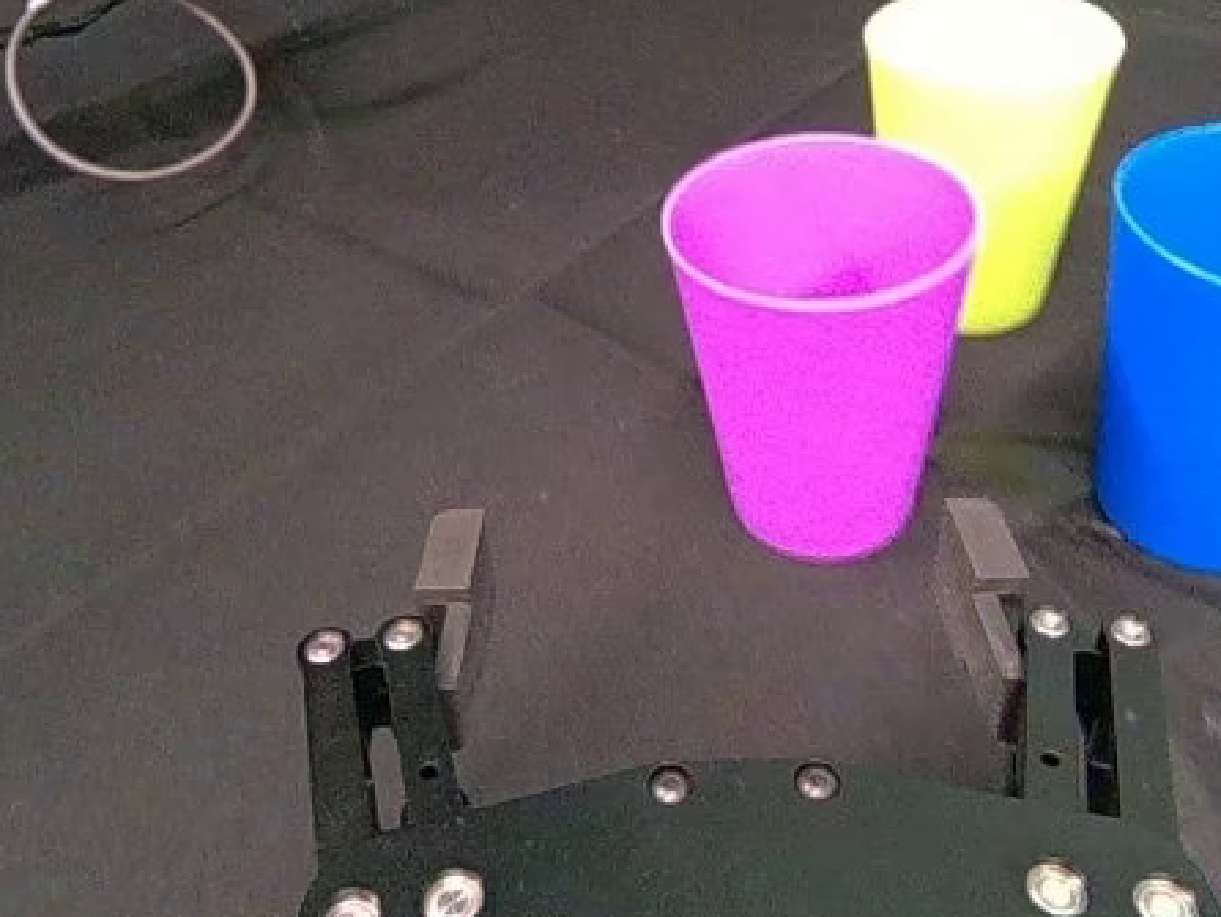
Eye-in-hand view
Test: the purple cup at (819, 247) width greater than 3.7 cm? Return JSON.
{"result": true}

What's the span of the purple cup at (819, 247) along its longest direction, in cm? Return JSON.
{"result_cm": 9.3}

